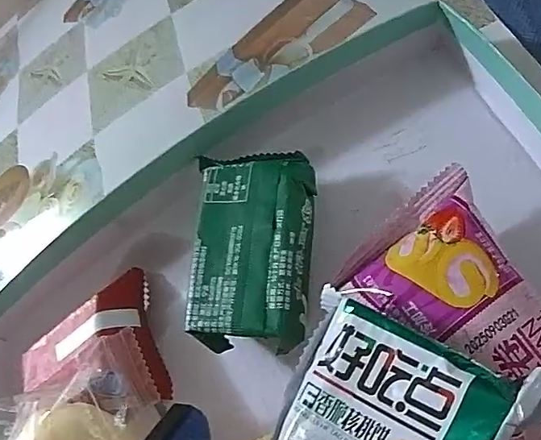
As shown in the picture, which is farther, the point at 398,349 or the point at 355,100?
the point at 355,100

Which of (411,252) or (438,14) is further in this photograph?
(438,14)

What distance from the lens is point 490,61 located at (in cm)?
18.0

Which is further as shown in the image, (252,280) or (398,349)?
(252,280)

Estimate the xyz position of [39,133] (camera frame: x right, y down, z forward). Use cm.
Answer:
(-15.8, -5.8, 30.4)

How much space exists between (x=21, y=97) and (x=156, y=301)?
0.218m

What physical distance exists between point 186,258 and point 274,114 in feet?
0.243

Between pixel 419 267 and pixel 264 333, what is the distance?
0.194 ft

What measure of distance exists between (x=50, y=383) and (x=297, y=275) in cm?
12.2

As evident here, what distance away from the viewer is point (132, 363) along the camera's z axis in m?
0.196

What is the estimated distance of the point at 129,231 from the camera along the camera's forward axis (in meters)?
0.235

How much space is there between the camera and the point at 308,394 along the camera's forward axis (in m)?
0.131

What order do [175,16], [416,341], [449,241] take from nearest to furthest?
[416,341] < [449,241] < [175,16]

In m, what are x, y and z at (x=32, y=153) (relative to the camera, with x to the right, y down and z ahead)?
(-0.160, -0.045, 0.300)

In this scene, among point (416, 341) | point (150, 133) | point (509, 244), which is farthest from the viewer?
point (150, 133)

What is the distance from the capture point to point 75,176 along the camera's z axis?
274 millimetres

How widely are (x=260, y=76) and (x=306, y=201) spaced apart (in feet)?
0.291

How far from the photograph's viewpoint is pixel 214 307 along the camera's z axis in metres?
0.179

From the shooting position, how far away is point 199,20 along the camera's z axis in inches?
11.06

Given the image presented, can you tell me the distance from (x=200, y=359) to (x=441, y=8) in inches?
7.14

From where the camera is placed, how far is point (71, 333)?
204 mm

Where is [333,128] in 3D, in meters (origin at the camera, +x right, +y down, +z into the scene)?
(0.027, -0.041, 0.218)

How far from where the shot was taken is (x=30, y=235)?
27.4cm
